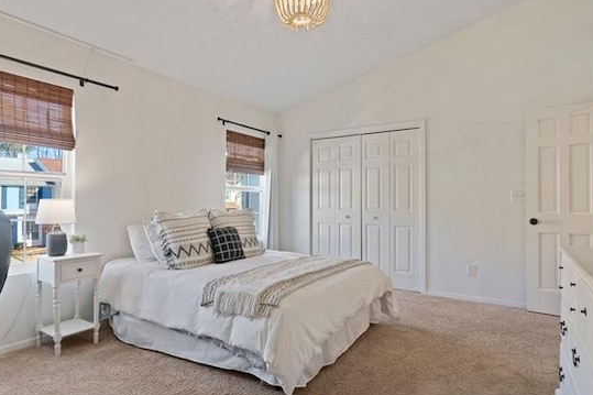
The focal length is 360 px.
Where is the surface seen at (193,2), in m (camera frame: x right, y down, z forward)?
(-0.82, -1.55, 2.87)

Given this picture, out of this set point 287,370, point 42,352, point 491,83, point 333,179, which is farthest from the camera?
point 333,179

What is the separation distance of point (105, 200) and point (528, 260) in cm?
416

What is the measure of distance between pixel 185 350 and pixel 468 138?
362cm

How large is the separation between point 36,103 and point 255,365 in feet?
8.46

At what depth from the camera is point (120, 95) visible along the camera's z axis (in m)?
3.37

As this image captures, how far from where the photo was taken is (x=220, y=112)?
14.7 feet

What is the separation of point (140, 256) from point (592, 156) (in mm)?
4254

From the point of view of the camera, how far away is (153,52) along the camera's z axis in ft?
11.0

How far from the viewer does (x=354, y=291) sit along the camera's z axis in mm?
2648

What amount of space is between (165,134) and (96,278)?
167 cm

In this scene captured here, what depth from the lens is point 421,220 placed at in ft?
14.3

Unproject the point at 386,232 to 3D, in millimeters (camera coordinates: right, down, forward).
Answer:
(1157, 455, 4614)

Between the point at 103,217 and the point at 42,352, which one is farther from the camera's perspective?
the point at 103,217

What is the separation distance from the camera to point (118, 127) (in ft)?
11.0

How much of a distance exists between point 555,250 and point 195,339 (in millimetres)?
3459

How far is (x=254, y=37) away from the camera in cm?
352

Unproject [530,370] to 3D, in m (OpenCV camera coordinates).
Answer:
(1.53, 1.13, 2.35)

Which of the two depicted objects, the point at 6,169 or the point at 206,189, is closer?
the point at 6,169

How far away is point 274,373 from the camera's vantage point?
192 cm

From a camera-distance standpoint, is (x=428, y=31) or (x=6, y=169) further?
(x=428, y=31)

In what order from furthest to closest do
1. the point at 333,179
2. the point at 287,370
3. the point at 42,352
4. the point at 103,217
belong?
1. the point at 333,179
2. the point at 103,217
3. the point at 42,352
4. the point at 287,370

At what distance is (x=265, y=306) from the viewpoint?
2059 millimetres
